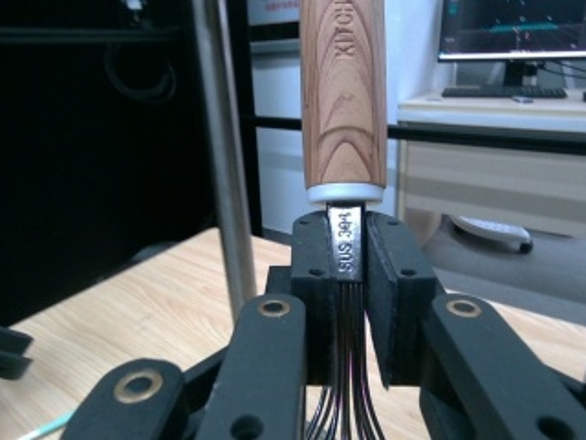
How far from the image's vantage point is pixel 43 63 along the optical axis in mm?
1309

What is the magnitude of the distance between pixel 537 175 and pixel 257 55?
1.218 meters

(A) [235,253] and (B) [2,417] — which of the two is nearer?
(A) [235,253]

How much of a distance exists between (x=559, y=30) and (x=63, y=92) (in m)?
1.754

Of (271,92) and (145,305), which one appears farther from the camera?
(271,92)

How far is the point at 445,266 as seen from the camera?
1.733 meters

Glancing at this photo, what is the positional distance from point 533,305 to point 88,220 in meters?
1.712

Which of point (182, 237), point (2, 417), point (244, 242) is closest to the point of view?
point (244, 242)

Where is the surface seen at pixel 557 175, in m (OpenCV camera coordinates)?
(0.847, -0.144, 1.227)

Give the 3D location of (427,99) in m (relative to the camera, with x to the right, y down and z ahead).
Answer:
(0.508, -0.452, 1.472)

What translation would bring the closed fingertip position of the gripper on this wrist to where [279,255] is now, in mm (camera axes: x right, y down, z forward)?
(-38, 56, 605)

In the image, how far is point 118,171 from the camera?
5.271 ft

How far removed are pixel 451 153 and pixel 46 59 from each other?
4.598 ft

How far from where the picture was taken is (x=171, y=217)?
6.094 ft

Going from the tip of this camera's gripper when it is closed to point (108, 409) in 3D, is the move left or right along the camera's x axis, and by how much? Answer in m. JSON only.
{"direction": "left", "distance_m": 0.038}

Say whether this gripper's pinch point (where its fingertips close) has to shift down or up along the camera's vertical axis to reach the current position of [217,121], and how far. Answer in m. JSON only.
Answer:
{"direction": "up", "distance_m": 0.061}

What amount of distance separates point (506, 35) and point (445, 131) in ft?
2.377

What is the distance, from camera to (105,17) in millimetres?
1398

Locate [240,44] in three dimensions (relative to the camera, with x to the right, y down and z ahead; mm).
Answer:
(-205, -691, 1577)

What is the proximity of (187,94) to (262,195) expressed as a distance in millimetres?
587

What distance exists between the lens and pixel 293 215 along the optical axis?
193.2cm

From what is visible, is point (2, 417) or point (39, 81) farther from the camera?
point (39, 81)

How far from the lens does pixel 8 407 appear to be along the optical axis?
44.0cm

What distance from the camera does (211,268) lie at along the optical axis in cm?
69.4

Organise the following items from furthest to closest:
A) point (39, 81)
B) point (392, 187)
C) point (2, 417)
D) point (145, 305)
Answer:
point (392, 187) > point (39, 81) > point (145, 305) > point (2, 417)

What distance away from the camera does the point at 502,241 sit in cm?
179.2

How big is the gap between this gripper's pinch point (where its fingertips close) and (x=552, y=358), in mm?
454
